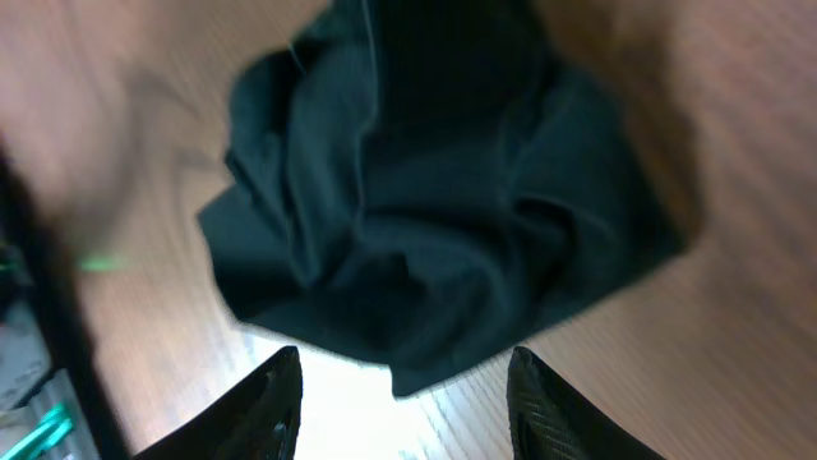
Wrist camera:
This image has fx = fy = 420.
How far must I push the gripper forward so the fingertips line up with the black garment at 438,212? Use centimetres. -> 9.1
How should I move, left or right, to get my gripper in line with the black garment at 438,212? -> right
